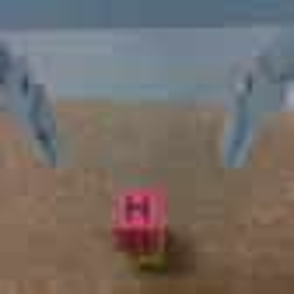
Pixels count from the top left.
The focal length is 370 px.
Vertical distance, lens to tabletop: 295mm
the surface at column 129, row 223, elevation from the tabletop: 68mm
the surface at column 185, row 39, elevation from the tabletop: 74mm
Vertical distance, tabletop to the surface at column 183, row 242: 0mm
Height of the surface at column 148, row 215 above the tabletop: 68mm
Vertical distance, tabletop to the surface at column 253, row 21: 88mm
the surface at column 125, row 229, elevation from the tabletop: 67mm
